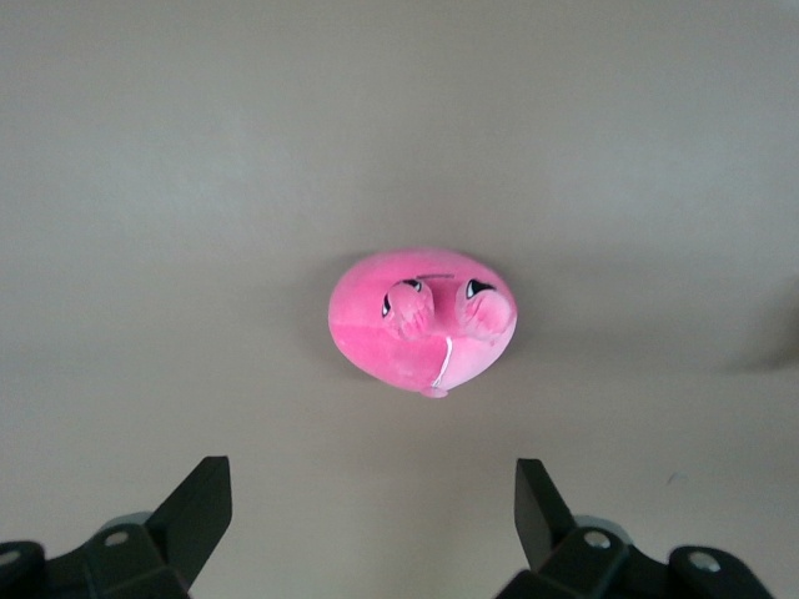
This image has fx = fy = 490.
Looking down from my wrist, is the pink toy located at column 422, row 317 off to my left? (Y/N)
N

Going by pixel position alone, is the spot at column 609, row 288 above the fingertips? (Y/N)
Y.

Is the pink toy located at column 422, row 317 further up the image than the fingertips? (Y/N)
Y.

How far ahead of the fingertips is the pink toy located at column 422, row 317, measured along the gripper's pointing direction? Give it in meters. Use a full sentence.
The remaining forward travel before the fingers are even with the pink toy located at column 422, row 317 is 0.228 meters.

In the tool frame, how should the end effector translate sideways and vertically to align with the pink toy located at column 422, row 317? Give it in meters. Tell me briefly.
You'd move 0.025 meters right and 0.032 meters up.

